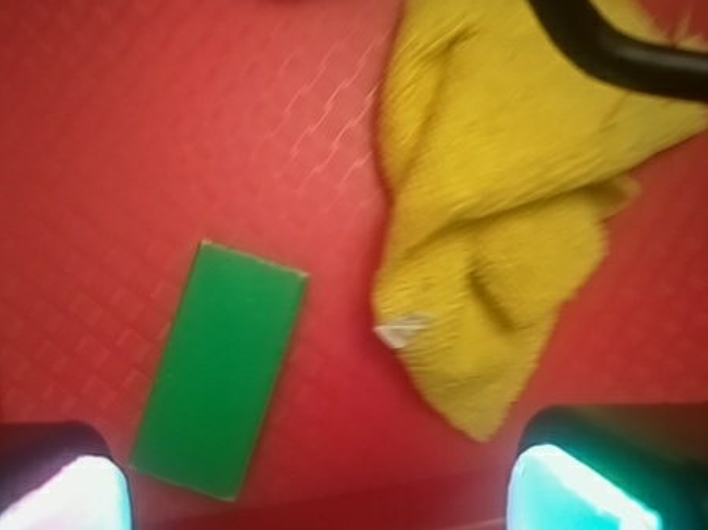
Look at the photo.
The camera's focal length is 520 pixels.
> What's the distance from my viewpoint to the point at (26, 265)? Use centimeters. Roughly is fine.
14 cm
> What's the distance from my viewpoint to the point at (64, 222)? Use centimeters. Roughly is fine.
14 cm
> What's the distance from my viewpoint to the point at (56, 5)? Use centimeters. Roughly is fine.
14 cm
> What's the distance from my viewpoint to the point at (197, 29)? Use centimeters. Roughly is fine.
15 cm
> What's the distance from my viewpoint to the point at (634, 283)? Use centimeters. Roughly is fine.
16 cm
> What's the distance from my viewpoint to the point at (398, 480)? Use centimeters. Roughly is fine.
15 cm
